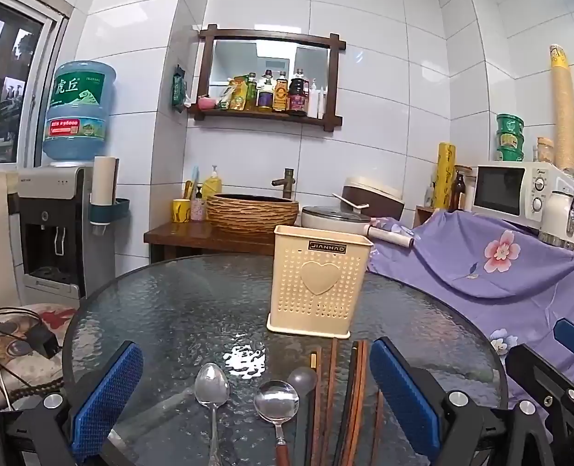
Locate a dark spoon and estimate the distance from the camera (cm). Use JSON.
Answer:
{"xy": [304, 381], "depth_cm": 29.0}

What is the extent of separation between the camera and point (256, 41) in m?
1.29

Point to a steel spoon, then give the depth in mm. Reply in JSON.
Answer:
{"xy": [213, 415], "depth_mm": 229}

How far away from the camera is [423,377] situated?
79 mm

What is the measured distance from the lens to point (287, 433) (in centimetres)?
22.2

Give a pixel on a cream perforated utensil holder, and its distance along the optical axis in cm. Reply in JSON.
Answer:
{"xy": [318, 283], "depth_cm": 40.4}

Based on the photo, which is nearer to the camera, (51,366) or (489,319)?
(51,366)

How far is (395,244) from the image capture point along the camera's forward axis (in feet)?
3.29

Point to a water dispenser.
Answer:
[58,226]

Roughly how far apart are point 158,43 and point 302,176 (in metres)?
0.95

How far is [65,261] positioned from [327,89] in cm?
141.8

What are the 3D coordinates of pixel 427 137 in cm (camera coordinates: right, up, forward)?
(82.0, 56.3, 143.6)

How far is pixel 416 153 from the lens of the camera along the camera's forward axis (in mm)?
1451

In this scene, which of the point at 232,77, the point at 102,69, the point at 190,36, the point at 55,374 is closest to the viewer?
the point at 55,374

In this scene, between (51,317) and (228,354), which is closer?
(228,354)

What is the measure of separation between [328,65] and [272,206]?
0.90 meters

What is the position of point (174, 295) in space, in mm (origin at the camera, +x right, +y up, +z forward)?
(-211, -117, 497)

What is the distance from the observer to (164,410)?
0.734 ft

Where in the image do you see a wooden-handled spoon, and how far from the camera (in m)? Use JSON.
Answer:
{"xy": [277, 415], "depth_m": 0.237}

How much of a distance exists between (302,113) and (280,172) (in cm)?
32.2

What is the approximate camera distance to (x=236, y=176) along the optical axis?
4.661ft

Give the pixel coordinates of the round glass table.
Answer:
(164, 309)

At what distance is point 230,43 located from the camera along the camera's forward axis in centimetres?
128.9
